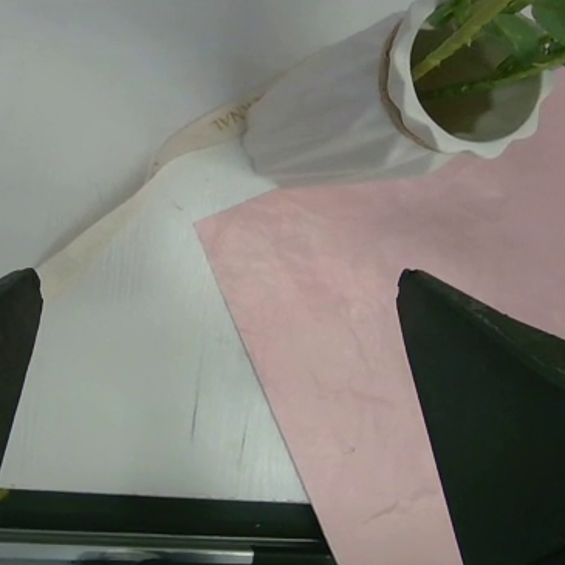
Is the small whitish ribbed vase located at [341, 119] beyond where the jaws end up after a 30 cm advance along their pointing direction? no
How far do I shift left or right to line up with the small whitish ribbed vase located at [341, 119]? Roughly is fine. right: 6 cm
